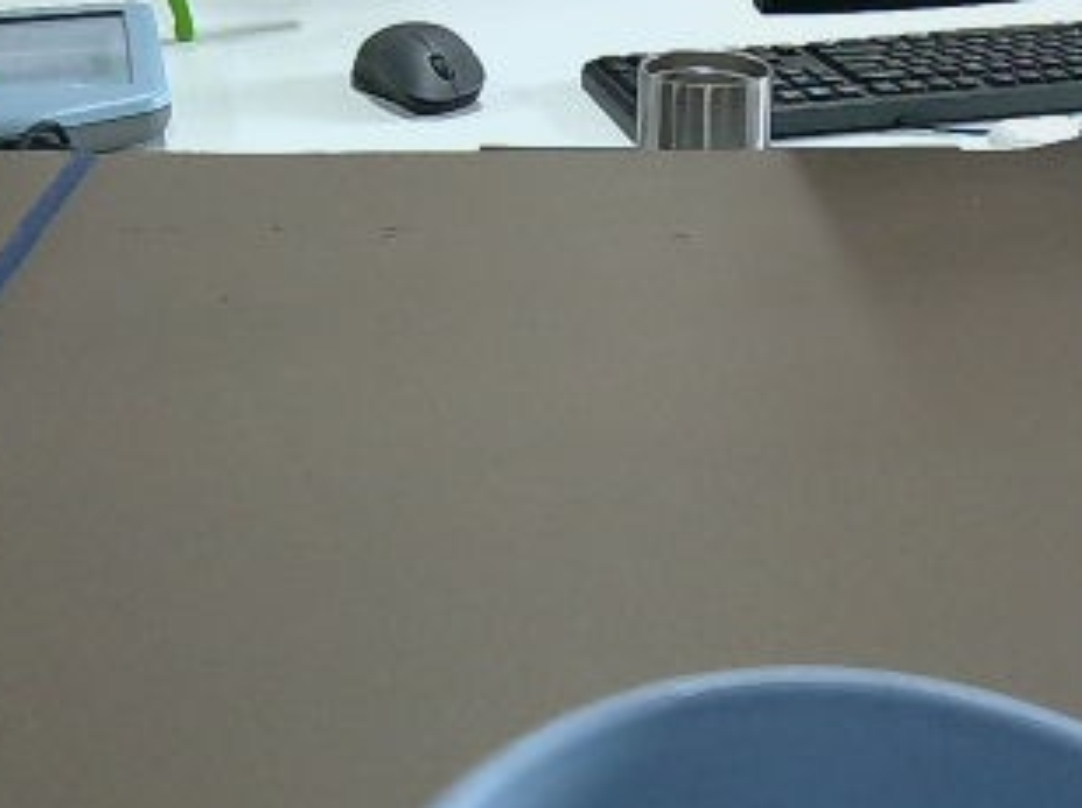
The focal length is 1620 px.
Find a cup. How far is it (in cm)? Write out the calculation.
Location: (702, 99)
Endpoints: (639, 101), (768, 101)
Apparent size = 768 - 639 = 129 px
True size ≈ 5.6 cm
Depth = focal length · true size / apparent size = 1620 · 5.6 / 129 = 70.3 cm
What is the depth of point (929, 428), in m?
0.450
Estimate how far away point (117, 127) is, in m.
0.907
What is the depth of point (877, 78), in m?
1.026
